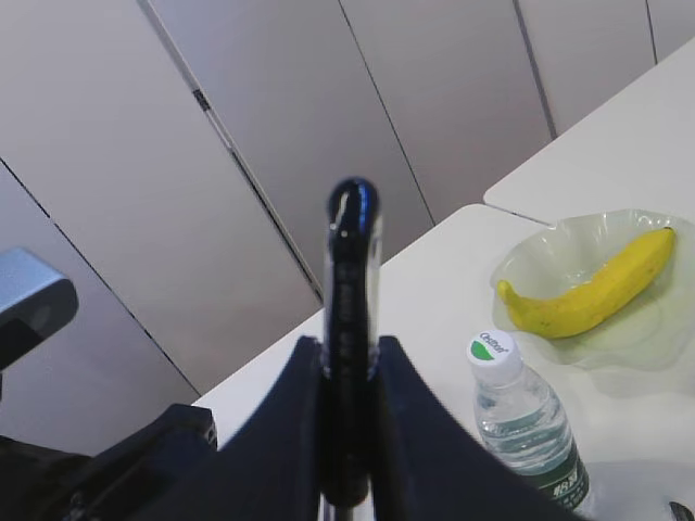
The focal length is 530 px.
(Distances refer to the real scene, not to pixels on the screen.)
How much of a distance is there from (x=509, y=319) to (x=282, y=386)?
0.477 meters

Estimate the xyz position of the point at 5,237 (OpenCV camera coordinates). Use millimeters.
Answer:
(-710, -6, 1110)

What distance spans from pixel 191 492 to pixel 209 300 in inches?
51.07

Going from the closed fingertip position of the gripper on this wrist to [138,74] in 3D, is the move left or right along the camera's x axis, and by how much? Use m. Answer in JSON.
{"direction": "left", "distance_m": 0.435}

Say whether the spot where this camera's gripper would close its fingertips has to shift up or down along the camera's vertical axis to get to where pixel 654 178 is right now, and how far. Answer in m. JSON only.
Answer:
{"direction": "up", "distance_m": 0.107}

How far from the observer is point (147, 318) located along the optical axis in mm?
1273

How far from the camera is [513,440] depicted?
365mm

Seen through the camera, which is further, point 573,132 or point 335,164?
point 335,164

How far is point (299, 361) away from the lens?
10.2cm

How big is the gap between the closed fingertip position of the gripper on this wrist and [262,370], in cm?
65.8

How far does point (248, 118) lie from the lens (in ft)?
4.041

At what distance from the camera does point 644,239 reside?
554 mm

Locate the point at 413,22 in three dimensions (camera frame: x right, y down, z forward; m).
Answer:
(0.159, -0.547, 1.346)

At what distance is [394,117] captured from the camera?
4.670 feet

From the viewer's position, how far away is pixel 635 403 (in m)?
0.468

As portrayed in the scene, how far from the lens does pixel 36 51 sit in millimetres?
1031

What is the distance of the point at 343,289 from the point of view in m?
0.092

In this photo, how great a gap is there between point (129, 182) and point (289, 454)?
3.936 ft

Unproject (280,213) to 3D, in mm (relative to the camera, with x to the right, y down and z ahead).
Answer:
(-174, -67, 1340)

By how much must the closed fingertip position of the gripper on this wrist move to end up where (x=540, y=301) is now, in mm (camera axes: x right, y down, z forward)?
(192, 36, 416)

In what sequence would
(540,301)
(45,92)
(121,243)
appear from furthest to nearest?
(121,243)
(45,92)
(540,301)

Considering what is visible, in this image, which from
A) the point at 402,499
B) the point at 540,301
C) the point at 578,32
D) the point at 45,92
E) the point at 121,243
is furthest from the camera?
the point at 578,32

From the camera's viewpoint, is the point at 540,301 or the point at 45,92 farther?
the point at 45,92

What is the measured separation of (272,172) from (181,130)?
23.0cm

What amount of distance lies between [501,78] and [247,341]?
100.0 centimetres

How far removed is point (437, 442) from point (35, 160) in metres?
1.219

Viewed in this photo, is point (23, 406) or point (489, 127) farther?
point (489, 127)
